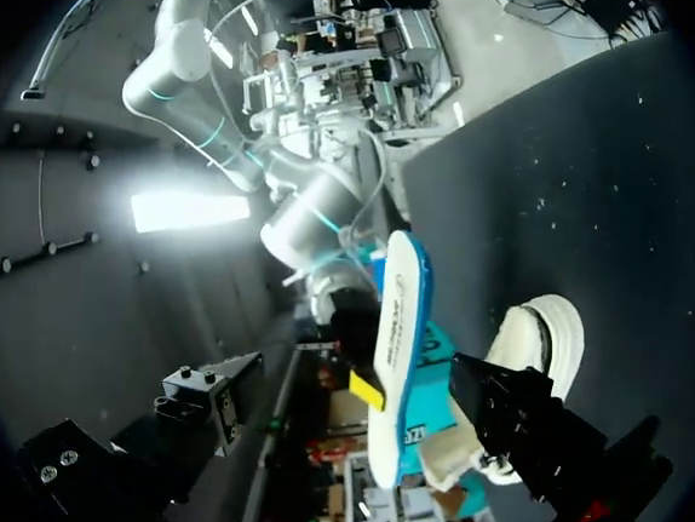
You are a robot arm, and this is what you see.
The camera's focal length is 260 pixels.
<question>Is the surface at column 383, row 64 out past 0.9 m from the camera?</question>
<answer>Yes.</answer>
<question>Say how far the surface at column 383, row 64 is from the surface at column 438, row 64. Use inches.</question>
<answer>It comes to 26.2 in.</answer>
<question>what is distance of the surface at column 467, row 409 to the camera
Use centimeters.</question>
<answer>About 7.8 cm from the camera.</answer>
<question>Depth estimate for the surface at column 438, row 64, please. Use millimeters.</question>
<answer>1323 mm from the camera.</answer>
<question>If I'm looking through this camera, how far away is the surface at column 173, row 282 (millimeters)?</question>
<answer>It's about 2404 mm away.</answer>
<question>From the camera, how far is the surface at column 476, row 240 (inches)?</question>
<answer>Close to 13.2 in.</answer>
